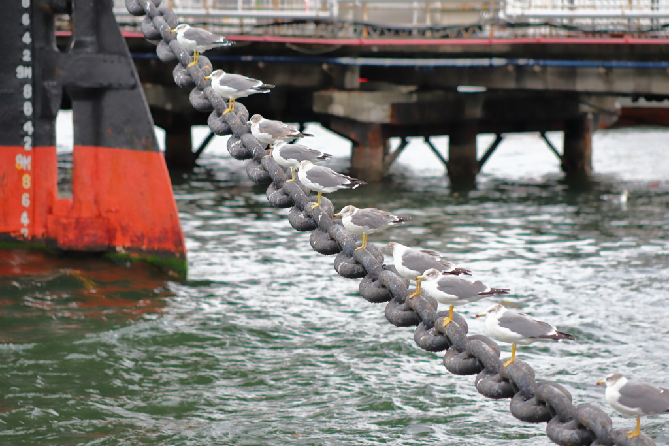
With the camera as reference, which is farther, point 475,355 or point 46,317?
point 46,317

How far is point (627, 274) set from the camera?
29.5m

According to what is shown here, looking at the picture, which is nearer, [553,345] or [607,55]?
[553,345]

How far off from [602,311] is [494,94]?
2278 centimetres

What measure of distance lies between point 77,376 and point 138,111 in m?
7.79

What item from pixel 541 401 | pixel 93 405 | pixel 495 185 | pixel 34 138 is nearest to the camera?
pixel 541 401

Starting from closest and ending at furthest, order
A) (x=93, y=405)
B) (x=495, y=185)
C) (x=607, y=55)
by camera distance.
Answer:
(x=93, y=405)
(x=607, y=55)
(x=495, y=185)

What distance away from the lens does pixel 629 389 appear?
29.3 ft

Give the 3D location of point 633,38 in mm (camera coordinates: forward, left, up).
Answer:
(37594, -7464, 4601)

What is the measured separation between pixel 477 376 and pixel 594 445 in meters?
1.11

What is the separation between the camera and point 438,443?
1672 centimetres

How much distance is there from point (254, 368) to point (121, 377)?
1827mm

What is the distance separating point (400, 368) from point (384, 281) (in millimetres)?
11206

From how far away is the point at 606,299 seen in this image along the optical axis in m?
26.5

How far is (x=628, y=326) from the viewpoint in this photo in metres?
23.8

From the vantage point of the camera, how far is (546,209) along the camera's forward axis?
136 feet

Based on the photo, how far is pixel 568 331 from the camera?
2353cm

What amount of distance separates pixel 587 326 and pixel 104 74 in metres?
9.37

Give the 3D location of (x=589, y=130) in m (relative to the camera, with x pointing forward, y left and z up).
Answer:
(53.22, -9.02, 3.26)

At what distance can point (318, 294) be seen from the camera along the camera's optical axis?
27.1 meters

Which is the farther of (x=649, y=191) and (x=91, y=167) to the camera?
(x=649, y=191)

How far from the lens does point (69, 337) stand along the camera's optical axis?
72.8ft

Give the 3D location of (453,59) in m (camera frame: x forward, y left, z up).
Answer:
(43.25, -3.43, 4.71)
